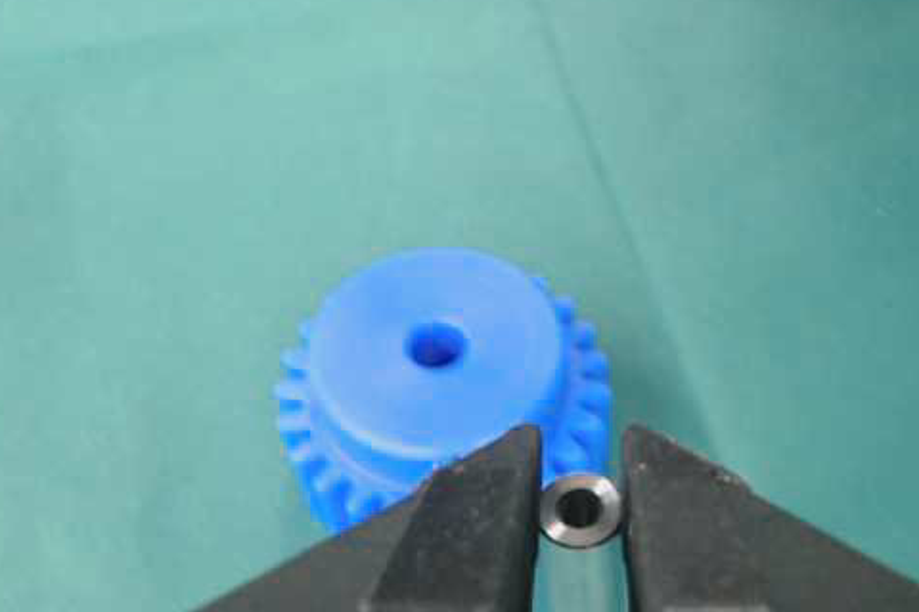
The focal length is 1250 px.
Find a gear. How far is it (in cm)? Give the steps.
Location: (439, 350)
Endpoints: (281, 411), (596, 341)
Size in pixels = √((596 − 281)² + (411 − 341)²) = 323 px
Physical size ≈ 7.8 cm
Distance from the camera = focal length × physical size ÷ size in pixels = 1250 × 7.8 ÷ 323 = 30.2 cm
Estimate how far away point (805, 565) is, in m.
0.106
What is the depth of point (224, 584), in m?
0.298
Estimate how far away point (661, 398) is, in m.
0.327
